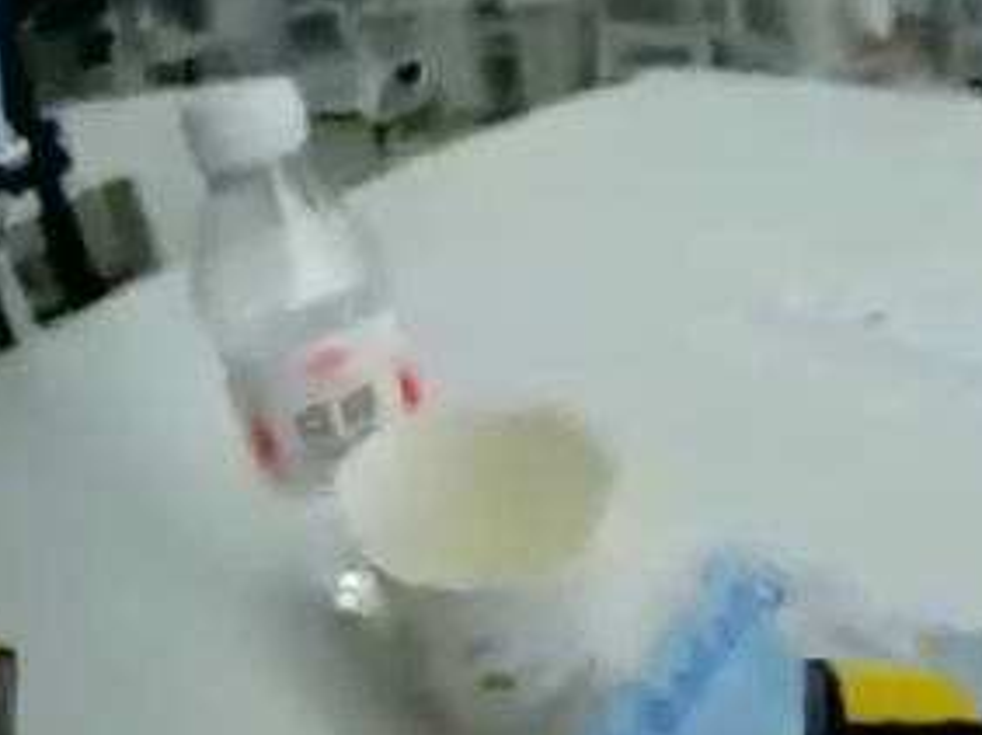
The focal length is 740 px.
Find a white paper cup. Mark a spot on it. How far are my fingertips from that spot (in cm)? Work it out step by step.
Where the fingertips would meet: at (459, 638), depth ~ 12.8 cm
White paper cup: at (468, 506), depth ~ 18.1 cm
Forward = object depth - fingertip depth = 18.1 - 12.8 = 5.3 cm
Right of the fingertips ~ 0.6 cm
Down from the fingertips ~ -1.3 cm
Total distance = sqrt(forward**2 + right**2 + down**2) = sqrt(5.3**2 + 0.6**2 + (-1.3)**2) = 5.5 cm
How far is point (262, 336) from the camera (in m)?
0.197
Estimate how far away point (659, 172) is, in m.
0.591
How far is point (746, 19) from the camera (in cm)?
225.0
